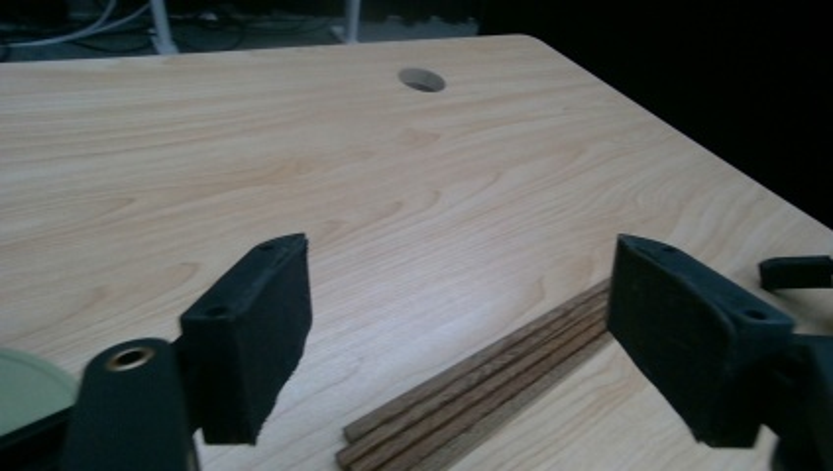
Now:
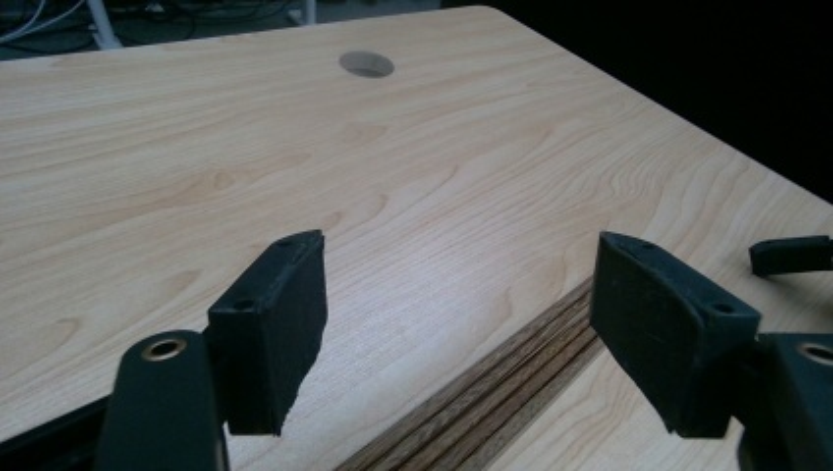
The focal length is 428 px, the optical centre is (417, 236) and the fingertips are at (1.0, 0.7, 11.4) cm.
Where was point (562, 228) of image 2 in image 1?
[591, 233]
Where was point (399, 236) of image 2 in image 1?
[450, 226]
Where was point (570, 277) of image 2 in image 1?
[596, 273]
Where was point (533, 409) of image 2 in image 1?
[558, 374]
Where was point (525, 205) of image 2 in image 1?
[558, 210]
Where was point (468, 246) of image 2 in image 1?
[507, 240]
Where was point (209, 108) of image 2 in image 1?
[288, 107]
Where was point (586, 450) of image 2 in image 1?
[603, 410]
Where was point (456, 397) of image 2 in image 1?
[474, 369]
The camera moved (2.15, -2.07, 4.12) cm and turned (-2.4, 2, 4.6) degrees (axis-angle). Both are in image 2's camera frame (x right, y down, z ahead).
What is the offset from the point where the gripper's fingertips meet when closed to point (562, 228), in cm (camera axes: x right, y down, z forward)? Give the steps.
In image 1: (591, 233)
Lens distortion: small
Corrected for the turn = (591, 233) rotated by (2.4, -2, -4.6) degrees = (573, 202)
Disparity in y = 202 − 228 = -26 px
Pixels from centre = 202 − 236 = -34 px
Depth = (focal length × move down − pixels from centre × move ahead) ÷ disparity = (428 × (-2.07) − (-34) × 4.12) ÷ (-26) = (-885.96 − (-140.08)) ÷ (-26) = -745.88 ÷ (-26) = 28.7 cm
Right of the camera = (x − centre x) × depth ÷ focal length = (562 − 417) × 28.7 ÷ 428 = 9.7 cm
Down from the camera = (y − centre y) × depth ÷ focal length = (228 − 236) × 28.7 ÷ 428 = -0.5 cm
From the fingertips = (right, down, depth) − fingertips = (9.7, -0.5, 28.7) − (1.0, 0.7, 11.4) = (8.7, -1.2, 17.3) cm
Between the fingers? no
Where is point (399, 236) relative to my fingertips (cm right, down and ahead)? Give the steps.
In image 1: (450, 226)
Lens distortion: small
Corrected for the turn = (450, 226) rotated by (2.4, -2, -4.6) degrees = (433, 206)
Disparity in x = 433 − 399 = 34 px
Pixels from centre = 433 − 417 = 16 px
Depth = (focal length × move right − pixels from centre × move ahead) ÷ disparity = (428 × 2.15 − 16 × 4.12) ÷ 34 = (920.2 − 65.92) ÷ 34 = 854.28 ÷ 34 = 25.1 cm
Right of the camera = (x − centre x) × depth ÷ focal length = (399 − 417) × 25.1 ÷ 428 = -1.1 cm
Down from the camera = (y − centre y) × depth ÷ focal length = (236 − 236) × 25.1 ÷ 428 = 0.0 cm
From the fingertips = (right, down, depth) − fingertips = (-1.1, 0.0, 25.1) − (1.0, 0.7, 11.4) = (-2.1, -0.7, 13.7) cm
Between the fingers? no
